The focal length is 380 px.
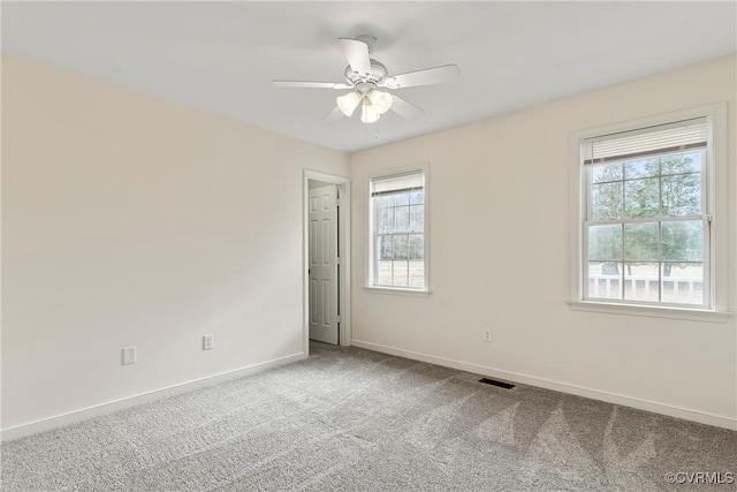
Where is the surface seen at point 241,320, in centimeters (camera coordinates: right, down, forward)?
(-124, 73, 370)

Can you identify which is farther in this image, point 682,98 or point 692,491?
point 682,98

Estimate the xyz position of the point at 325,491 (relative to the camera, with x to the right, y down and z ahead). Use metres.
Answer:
(-0.22, 1.23, 1.90)

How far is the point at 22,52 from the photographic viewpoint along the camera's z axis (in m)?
2.42

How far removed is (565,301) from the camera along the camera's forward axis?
125 inches

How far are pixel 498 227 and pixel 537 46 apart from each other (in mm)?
1618

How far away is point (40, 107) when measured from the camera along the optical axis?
255cm

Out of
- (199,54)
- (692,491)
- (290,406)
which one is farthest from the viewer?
(290,406)

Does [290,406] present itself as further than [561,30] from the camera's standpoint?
Yes

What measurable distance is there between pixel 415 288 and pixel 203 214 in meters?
2.31

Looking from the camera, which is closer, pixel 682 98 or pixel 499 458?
pixel 499 458

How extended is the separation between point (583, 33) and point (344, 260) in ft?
10.9

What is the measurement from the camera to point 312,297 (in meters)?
5.21

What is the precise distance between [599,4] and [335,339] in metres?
4.17

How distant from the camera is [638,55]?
2492mm

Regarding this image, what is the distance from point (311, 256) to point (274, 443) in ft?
9.89

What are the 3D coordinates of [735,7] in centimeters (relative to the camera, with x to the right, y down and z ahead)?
(194, -126, 201)

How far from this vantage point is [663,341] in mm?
2736

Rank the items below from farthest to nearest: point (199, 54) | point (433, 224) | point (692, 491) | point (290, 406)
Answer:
point (433, 224) → point (290, 406) → point (199, 54) → point (692, 491)

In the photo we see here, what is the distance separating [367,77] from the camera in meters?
2.24

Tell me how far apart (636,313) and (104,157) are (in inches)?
163

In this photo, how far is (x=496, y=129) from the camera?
3568mm

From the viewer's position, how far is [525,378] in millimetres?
3402
